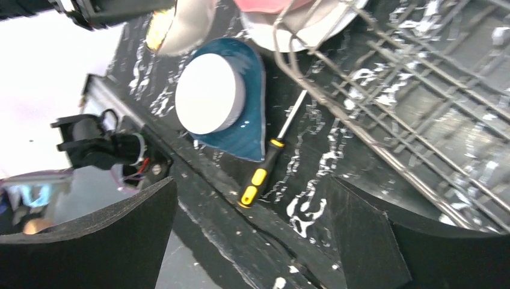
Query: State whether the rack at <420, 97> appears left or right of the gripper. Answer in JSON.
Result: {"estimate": "right"}
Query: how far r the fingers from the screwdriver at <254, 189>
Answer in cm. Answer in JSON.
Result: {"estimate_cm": 20.1}
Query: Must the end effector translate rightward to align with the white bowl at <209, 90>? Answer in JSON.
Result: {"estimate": false}
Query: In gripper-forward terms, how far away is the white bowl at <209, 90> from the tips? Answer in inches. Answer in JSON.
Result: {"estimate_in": 8.1}
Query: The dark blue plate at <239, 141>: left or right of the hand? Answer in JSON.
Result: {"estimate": "left"}
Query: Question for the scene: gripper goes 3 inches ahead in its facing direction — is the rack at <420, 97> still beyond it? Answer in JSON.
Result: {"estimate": true}
